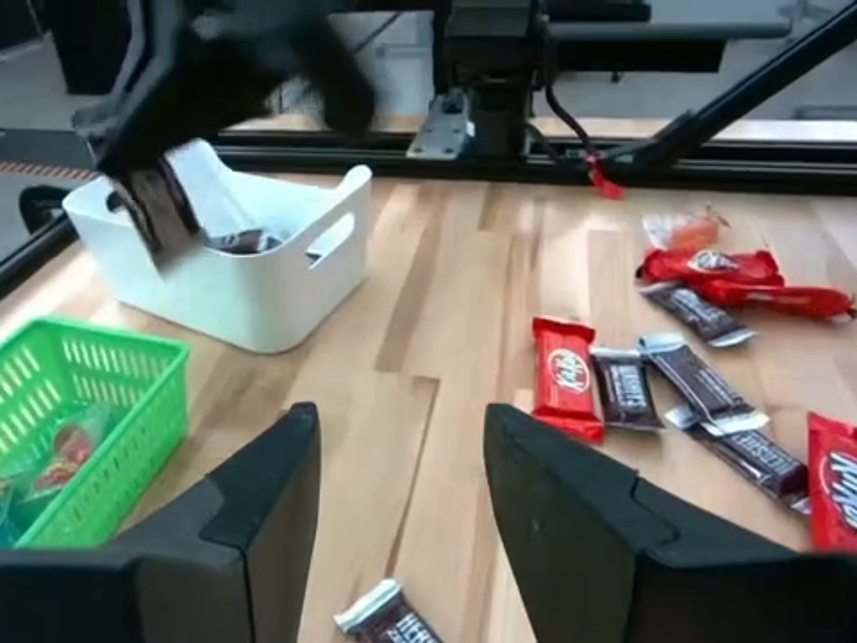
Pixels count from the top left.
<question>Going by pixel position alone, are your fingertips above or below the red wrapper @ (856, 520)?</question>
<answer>The fingertips appear above the red wrapper @ (856, 520) in the picture.</answer>
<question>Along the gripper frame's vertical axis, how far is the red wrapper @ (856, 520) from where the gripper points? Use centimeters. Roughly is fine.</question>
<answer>A correction of 11 centimetres down.</answer>
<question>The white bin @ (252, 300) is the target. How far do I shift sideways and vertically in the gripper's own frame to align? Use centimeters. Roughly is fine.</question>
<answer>To center the white bin @ (252, 300) on the tool axis, the gripper moves 7 centimetres left and 5 centimetres down.</answer>
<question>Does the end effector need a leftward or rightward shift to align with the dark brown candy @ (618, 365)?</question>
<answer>Pretty sure it's right.</answer>
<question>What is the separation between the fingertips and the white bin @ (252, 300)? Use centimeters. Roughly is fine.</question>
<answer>Looks like 25 centimetres.</answer>
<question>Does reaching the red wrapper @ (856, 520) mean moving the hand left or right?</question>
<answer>My answer: right.</answer>
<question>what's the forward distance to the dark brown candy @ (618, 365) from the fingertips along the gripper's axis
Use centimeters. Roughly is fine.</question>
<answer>Still 21 centimetres.</answer>
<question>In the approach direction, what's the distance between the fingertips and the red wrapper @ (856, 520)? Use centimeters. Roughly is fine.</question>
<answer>11 centimetres ahead.</answer>
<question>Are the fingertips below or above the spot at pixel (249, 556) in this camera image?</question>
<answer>The fingertips appear above the spot at pixel (249, 556) in the camera image.</answer>
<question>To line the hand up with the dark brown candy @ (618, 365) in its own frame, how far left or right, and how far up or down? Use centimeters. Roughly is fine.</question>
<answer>The gripper should go 15 centimetres right and 8 centimetres down.</answer>
